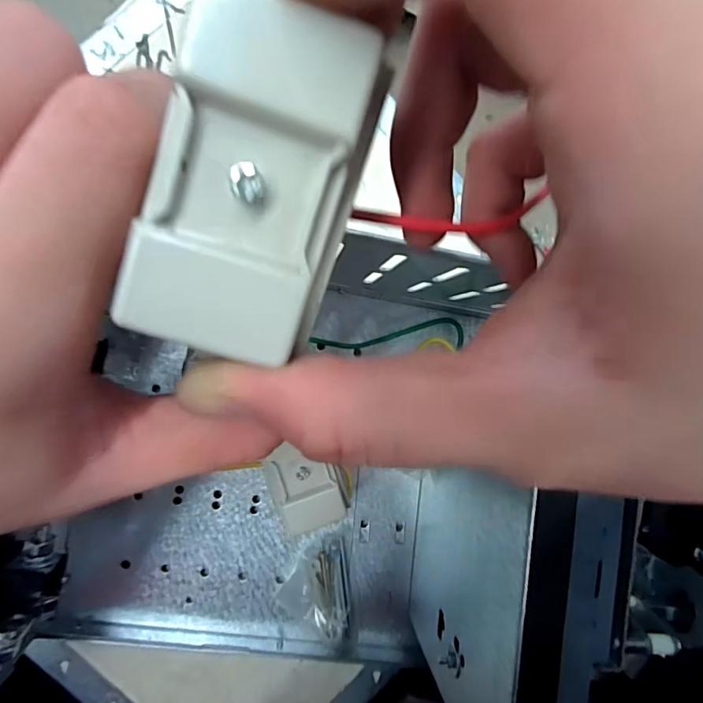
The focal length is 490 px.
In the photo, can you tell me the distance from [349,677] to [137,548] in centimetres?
17.4

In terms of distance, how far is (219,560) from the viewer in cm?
32.4

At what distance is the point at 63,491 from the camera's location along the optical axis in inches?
4.34

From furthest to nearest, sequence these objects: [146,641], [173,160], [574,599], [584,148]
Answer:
[146,641] → [574,599] → [173,160] → [584,148]

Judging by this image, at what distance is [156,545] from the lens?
0.317 meters

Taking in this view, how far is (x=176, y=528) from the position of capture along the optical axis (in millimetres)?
318

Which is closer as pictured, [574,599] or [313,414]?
[313,414]

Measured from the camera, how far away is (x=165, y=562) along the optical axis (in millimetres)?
318

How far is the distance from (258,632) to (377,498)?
119mm

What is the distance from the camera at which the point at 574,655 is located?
0.229 metres

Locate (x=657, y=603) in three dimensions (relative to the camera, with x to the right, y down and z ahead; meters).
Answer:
(0.188, 0.154, 0.297)

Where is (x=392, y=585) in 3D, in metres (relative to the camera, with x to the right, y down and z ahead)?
(0.028, 0.162, 0.336)

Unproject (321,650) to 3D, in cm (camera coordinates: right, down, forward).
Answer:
(-2.0, 20.1, 32.6)

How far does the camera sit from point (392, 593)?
336 millimetres

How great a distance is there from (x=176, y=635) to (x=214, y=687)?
0.056 m

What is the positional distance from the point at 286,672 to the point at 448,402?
340mm

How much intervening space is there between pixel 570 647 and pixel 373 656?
0.512 feet

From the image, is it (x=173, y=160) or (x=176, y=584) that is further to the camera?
(x=176, y=584)

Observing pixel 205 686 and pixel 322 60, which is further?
pixel 205 686

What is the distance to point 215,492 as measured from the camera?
0.323 m

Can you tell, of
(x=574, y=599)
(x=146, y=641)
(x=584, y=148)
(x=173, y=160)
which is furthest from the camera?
(x=146, y=641)

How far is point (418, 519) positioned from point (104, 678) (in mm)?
232

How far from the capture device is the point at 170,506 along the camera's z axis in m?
0.317
